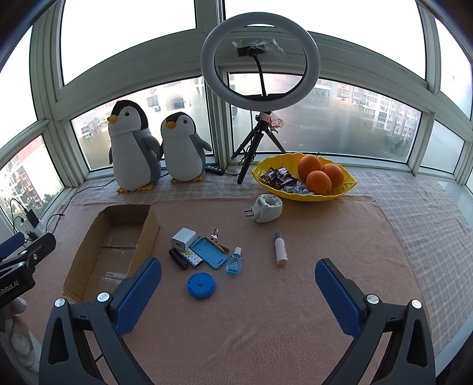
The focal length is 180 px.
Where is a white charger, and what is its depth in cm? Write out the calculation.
Position in the image: (184, 238)
Opposite edges: (174, 248), (192, 230)
Apparent span = √((192 - 174)² + (248 - 230)²) = 25 px
Physical span ≈ 5.3 cm
Distance from the camera = focal length × physical span / apparent span = 180 × 5.3 / 25 = 38.2 cm
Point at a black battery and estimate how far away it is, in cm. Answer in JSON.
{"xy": [178, 258], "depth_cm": 33.5}
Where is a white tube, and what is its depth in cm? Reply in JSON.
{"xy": [280, 248], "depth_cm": 33.9}
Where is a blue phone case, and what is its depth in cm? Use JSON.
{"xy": [209, 251], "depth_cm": 35.7}
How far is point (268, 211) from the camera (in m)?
0.382
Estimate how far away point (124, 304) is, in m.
0.063
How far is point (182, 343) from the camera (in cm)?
22.3
